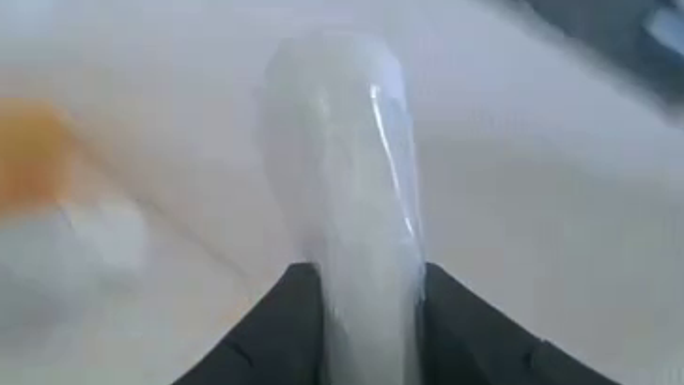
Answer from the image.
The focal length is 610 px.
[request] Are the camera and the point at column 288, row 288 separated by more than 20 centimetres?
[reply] No.
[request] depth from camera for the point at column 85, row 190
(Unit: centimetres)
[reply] Roughly 34.7 centimetres.
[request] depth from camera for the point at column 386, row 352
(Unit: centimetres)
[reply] Roughly 9.5 centimetres.
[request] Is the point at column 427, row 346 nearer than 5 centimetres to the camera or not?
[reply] No.
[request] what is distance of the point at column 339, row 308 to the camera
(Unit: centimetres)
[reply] Roughly 9.7 centimetres.
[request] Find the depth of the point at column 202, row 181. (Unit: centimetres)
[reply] Roughly 35.0 centimetres.
